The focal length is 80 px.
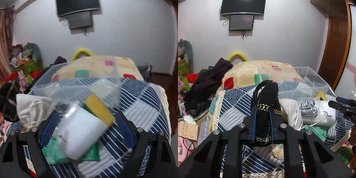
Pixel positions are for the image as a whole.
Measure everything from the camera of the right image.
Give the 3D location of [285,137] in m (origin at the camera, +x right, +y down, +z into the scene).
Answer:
(0.017, 0.042, 0.064)

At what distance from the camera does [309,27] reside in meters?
1.326

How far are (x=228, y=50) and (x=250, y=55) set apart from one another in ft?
1.386

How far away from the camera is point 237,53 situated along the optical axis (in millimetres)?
1318

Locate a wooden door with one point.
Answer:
[335, 45]

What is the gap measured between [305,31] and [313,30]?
299mm

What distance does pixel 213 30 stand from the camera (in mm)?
935

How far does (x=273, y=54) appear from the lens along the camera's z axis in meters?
1.545

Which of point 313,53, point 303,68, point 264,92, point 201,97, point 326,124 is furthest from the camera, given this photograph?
point 313,53

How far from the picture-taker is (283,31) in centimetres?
130.8

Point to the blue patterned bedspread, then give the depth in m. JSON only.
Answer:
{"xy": [238, 104], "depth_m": 0.272}

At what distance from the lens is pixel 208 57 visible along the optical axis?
1.174m

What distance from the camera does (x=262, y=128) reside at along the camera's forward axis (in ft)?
0.302

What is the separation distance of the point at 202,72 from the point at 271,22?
1.347 m

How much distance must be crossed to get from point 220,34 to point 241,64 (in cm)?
89.1

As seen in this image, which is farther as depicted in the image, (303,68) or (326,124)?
(303,68)

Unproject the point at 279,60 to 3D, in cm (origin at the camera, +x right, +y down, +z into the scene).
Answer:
(26.2, -58.7, 165.7)

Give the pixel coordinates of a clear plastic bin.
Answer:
(306, 82)

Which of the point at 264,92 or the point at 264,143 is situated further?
the point at 264,92

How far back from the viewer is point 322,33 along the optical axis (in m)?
1.472
